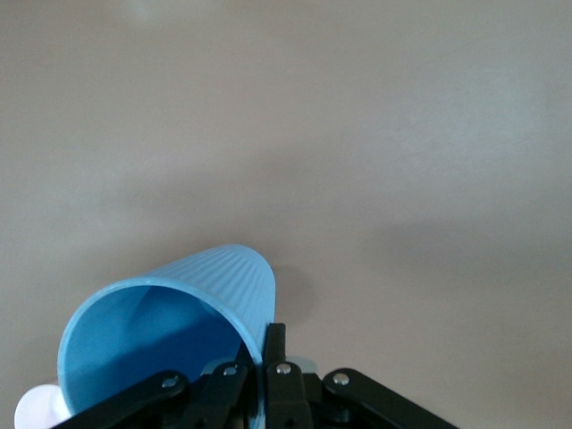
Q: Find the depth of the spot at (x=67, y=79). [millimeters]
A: 498mm
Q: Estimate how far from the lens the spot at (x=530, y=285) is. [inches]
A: 17.3in
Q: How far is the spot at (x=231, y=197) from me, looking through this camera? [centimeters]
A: 48.1cm
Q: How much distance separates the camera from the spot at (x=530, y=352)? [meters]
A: 0.446m
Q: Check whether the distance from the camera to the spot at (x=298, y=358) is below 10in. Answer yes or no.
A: no
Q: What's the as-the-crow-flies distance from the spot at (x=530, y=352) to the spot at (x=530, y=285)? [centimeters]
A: 8.9cm
